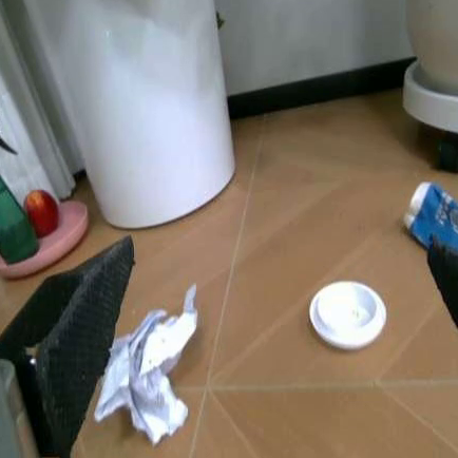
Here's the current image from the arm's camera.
The white disc measures 9.8 centimetres across.
The vector from the blue packet to the white disc has a length of 19.0 centimetres.
